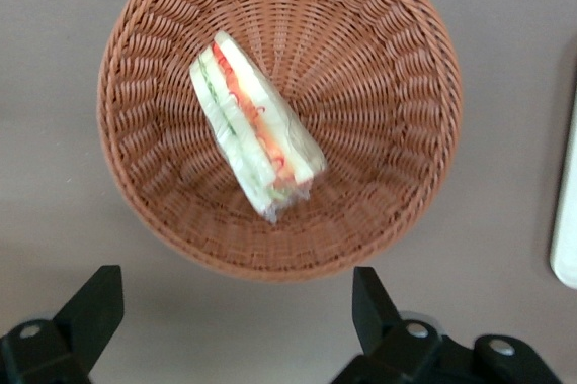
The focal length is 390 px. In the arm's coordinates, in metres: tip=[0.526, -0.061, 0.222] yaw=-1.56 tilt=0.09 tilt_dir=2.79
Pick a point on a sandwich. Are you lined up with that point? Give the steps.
Sandwich: at (252, 131)
Going straight down, the gripper lands at: (255, 187)
Error right in the image: about -0.003 m
Error up in the image: about 0.033 m
Image right, in the arm's axes = (cos(yaw), sin(yaw)) = (cos(-1.56), sin(-1.56)) = (0.011, -1.000)
Image up, in the arm's axes = (-sin(yaw), cos(yaw)) = (1.000, 0.011)
Move = error right * image right + error up * image up = -0.003 * (0.011, -1.000) + 0.033 * (1.000, 0.011) = (0.033, 0.003) m
Goal = tip + move = (0.526, -0.061) + (0.033, 0.003) = (0.559, -0.058) m
Distance to move = sqrt(0.033^2 + 0.003^2) = 0.033 m
Lined up (within 0.02 m)? 0.033 >= 0.02, so no
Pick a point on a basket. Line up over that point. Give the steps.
Basket: at (389, 51)
Going straight down, the gripper lands at: (255, 187)
Error right in the image: about 0.111 m
Error up in the image: about 0.086 m
Image right, in the arm's axes = (cos(yaw), sin(yaw)) = (cos(-1.56), sin(-1.56)) = (0.011, -1.000)
Image up, in the arm's axes = (-sin(yaw), cos(yaw)) = (1.000, 0.011)
Move = error right * image right + error up * image up = 0.111 * (0.011, -1.000) + 0.086 * (1.000, 0.011) = (0.087, -0.110) m
Goal = tip + move = (0.526, -0.061) + (0.087, -0.110) = (0.613, -0.171) m
Distance to move = sqrt(0.087^2 + (-0.110)^2) = 0.140 m
Lined up before the move (within 0.02 m)? 0.140 >= 0.02, so no
